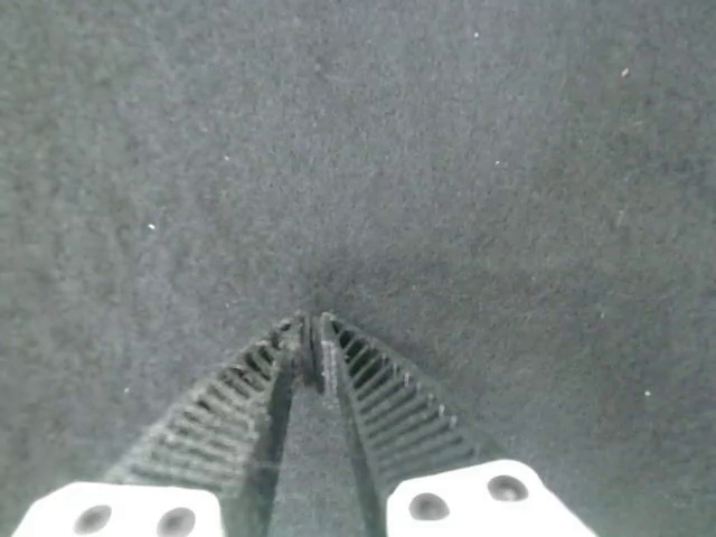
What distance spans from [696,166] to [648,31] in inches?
1.35

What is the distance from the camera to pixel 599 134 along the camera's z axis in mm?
122

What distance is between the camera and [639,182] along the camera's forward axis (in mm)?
125

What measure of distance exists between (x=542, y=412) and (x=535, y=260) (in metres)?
0.04

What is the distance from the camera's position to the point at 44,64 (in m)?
0.12

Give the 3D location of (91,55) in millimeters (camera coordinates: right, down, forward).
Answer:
(-60, -47, 118)

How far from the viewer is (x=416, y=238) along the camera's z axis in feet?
0.42

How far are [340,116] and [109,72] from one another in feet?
0.18

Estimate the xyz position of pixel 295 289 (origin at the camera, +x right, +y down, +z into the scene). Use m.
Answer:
(-0.014, 0.007, 0.129)

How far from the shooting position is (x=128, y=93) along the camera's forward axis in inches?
4.70

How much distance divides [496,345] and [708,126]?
2.89 inches

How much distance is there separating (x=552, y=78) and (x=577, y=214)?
0.108ft

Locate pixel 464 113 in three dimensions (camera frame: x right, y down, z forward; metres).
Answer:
(0.027, -0.035, 0.121)

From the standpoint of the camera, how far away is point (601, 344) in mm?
132

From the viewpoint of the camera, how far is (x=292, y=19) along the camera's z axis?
117mm

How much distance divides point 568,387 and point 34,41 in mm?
156

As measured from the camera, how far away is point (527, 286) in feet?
0.42

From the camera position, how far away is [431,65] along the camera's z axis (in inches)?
4.69
